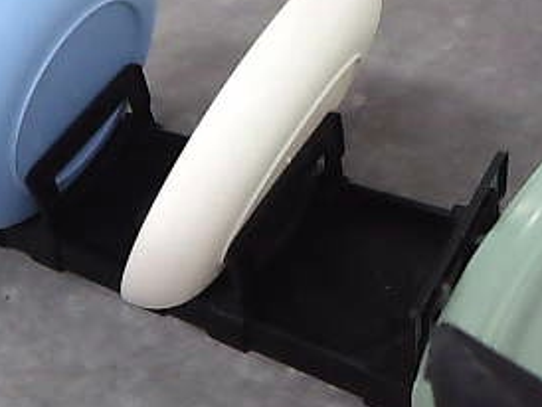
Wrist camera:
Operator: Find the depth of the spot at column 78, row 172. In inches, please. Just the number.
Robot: 20.6
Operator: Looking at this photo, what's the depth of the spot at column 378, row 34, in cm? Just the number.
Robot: 62.5
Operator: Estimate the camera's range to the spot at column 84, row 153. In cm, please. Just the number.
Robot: 52.0
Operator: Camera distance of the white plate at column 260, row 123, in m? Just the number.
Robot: 0.323
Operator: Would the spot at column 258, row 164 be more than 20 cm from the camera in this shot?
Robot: Yes
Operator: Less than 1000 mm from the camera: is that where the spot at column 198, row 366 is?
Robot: Yes
